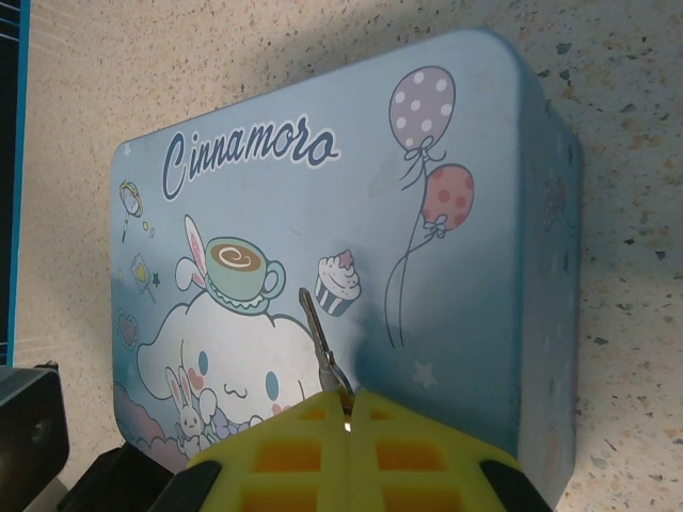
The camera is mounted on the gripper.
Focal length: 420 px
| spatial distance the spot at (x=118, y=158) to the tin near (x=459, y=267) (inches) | 6.1 |
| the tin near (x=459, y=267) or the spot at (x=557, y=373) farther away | spot at (x=557, y=373) |
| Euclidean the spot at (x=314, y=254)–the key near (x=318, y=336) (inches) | 0.8 |
